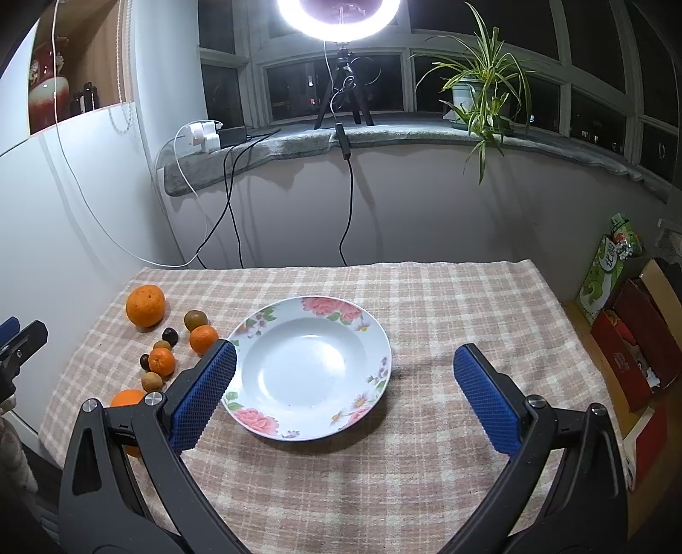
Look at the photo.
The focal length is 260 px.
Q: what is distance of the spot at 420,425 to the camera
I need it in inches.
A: It's about 7.9 in away.
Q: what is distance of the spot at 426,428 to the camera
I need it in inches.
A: It's about 7.8 in away.
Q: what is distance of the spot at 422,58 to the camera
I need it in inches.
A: It's about 33.0 in away.
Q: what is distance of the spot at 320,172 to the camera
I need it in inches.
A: It's about 19.2 in away.
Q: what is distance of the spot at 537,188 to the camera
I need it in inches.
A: It's about 17.2 in away.
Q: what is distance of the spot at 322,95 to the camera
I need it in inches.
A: It's about 40.4 in away.
